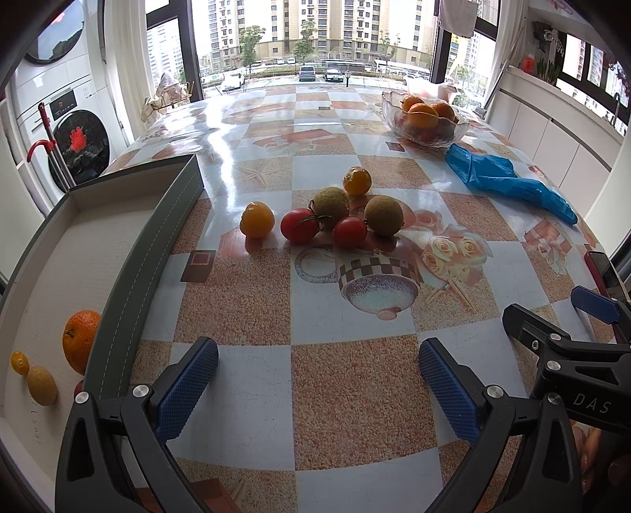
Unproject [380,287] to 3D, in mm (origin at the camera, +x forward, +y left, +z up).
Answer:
(136, -36, -10)

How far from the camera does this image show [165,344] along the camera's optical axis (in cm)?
11.0

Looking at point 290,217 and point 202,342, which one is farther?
point 290,217

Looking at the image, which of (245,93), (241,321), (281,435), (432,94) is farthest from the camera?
(432,94)

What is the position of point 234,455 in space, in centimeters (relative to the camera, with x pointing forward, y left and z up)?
(8.0, 3.7, -8.2)

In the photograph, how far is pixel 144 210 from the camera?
0.178 meters

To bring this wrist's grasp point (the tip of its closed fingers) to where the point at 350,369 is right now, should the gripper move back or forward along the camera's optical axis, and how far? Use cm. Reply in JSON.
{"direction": "back", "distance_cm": 2.3}

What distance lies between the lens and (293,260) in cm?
14.6

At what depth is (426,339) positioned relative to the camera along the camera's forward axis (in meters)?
0.106

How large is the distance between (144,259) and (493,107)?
2132mm

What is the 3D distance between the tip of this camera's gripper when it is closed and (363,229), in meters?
0.066

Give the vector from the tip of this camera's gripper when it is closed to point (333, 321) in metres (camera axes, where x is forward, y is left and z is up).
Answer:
(-0.007, -0.008, 0.009)

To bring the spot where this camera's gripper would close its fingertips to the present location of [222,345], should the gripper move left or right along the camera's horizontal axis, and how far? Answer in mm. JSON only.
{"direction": "left", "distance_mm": 48}

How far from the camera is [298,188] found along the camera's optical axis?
0.632 feet

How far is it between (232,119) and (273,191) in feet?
0.803

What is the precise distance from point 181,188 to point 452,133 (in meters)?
0.292

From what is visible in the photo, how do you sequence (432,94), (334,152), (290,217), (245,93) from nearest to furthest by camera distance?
(290,217) → (334,152) → (245,93) → (432,94)

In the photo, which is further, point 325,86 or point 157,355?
point 325,86

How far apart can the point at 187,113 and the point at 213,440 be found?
1.849ft

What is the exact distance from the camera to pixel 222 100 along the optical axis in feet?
1.392

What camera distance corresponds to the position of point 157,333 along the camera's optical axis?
0.114 metres

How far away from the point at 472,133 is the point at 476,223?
309 mm

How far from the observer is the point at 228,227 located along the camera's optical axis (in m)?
0.164

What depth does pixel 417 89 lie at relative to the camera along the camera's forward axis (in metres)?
1.149

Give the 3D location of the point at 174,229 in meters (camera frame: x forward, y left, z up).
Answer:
(0.150, 0.103, 0.029)

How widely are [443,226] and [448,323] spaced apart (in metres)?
0.083
